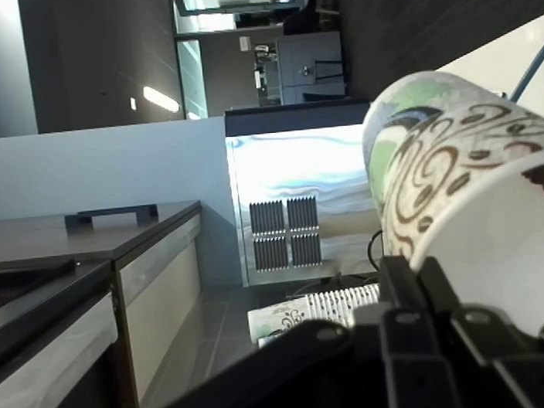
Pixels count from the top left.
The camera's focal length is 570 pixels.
How far is the point at (300,124) from where the picture was taken?
A: 285 centimeters
B: 183 centimeters
C: 443 centimeters
Answer:
B
Measure the point at (300,124) to the point at (423,356), straight line.
A: 380 centimeters
B: 258 centimeters
C: 175 centimeters
Answer:
C
The point at (170,187) and the point at (39,232): distance?
A: 79 centimeters
B: 307 centimeters
C: 156 centimeters
Answer:
A
depth from camera for the point at (170,187)
A: 411 centimeters
B: 230 centimeters
Answer:
B
Range to the point at (39,232)?
A: 331 centimeters
B: 154 centimeters
Answer:
B
What is the depth value of the point at (185,166)?
A: 860 centimeters
B: 443 centimeters
C: 229 centimeters
Answer:
C
